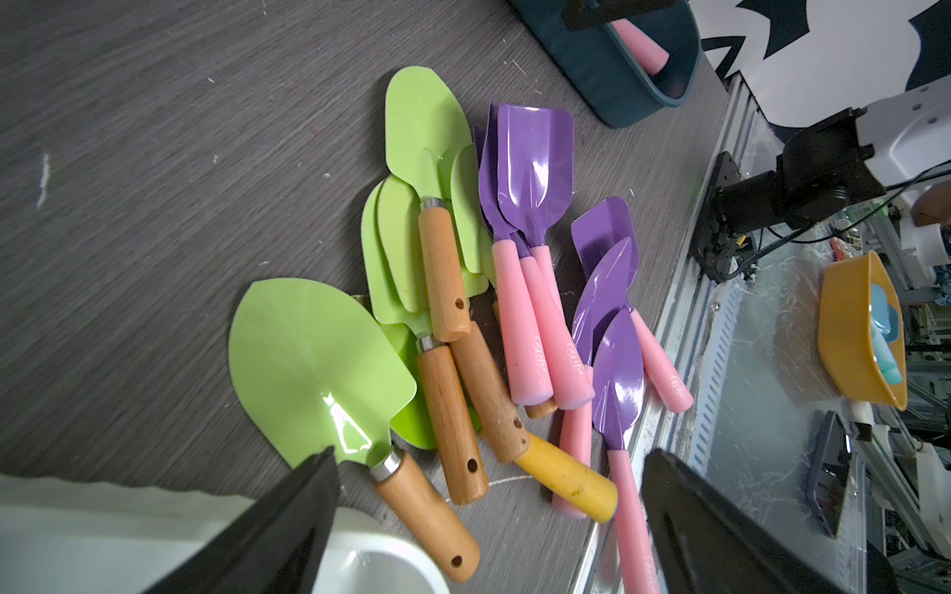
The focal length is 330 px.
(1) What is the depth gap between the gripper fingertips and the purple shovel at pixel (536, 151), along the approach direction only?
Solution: roughly 20.9cm
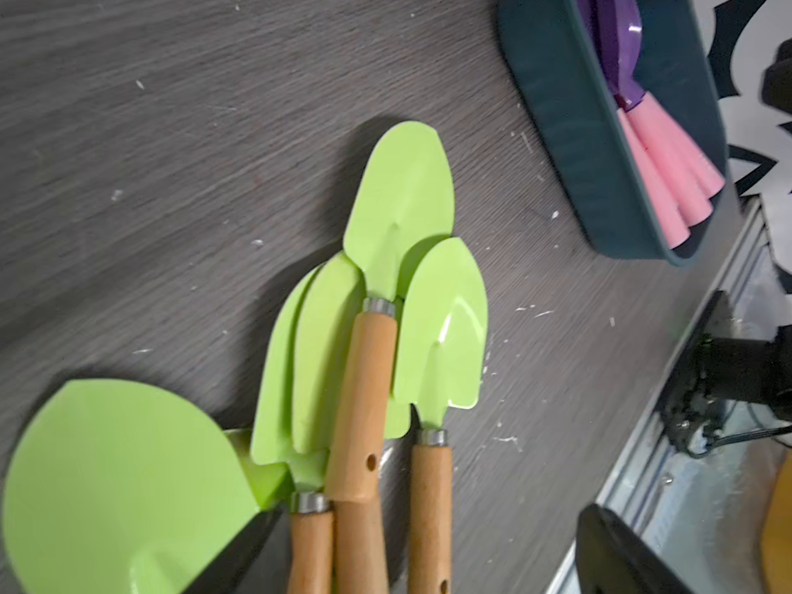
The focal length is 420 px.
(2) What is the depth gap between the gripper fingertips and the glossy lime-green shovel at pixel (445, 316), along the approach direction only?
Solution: roughly 15.5cm
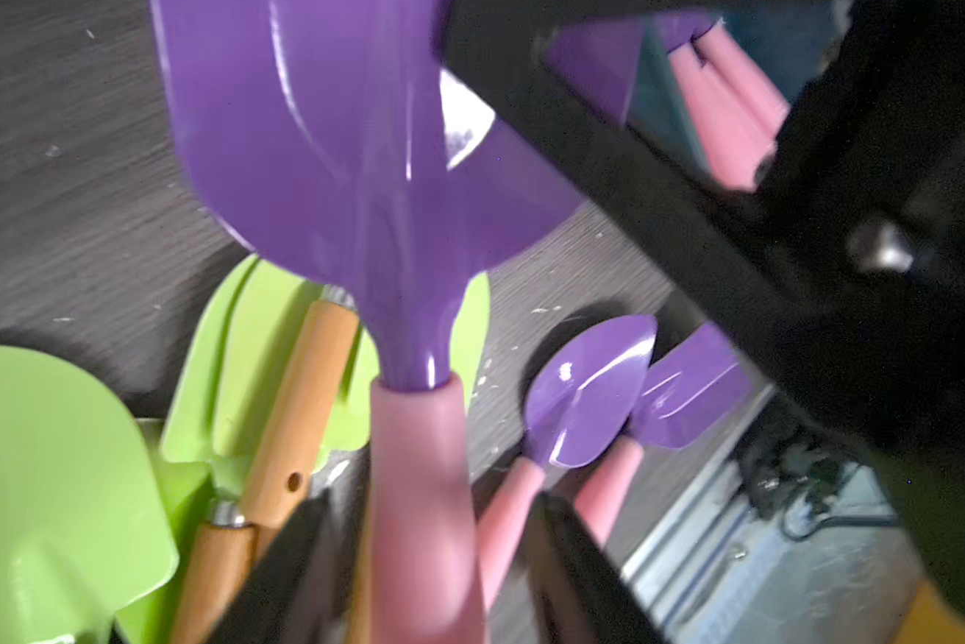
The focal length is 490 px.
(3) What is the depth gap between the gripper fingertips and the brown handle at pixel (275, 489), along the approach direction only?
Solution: roughly 5.7cm
